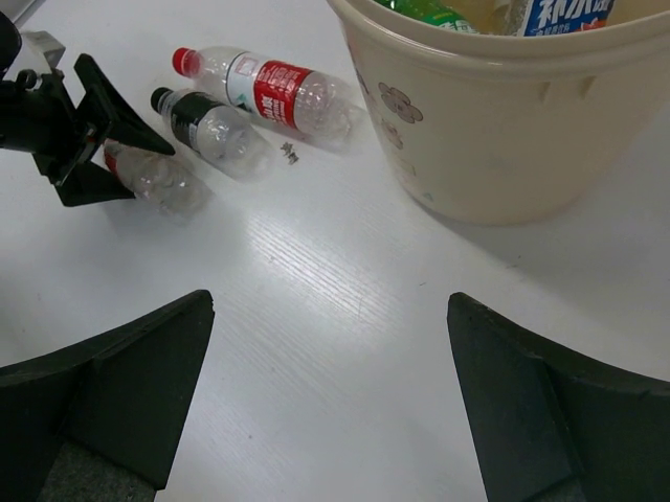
Straight-line range from the fingertips to the beige bin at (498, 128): 134 mm.
To line up with the bottle at (207, 126), the gripper must shift left.
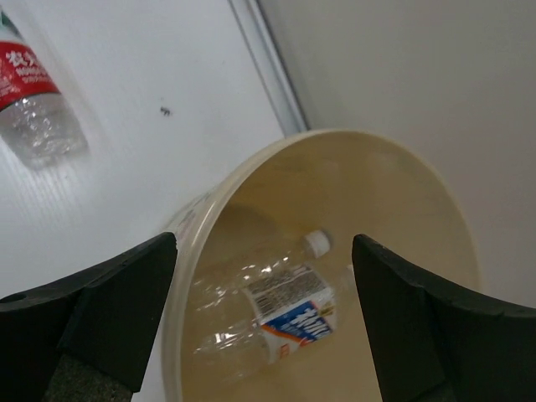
Straight-line range from the fingertips to the bottle at (39, 127): 262 mm.
To line up with the beige bin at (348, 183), the gripper must shift right.
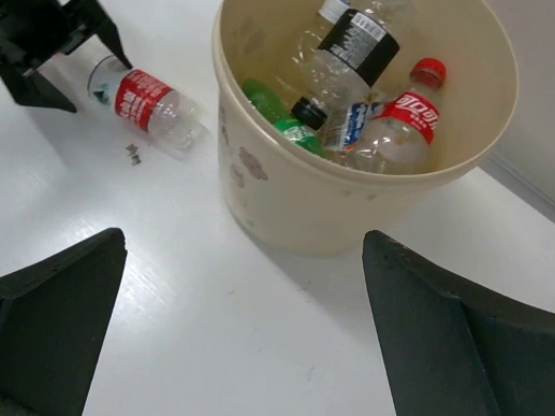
Straight-line range from the fingertips to the beige bin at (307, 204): 189 mm.
To line up with the bottle at (395, 140), the gripper must shift right.
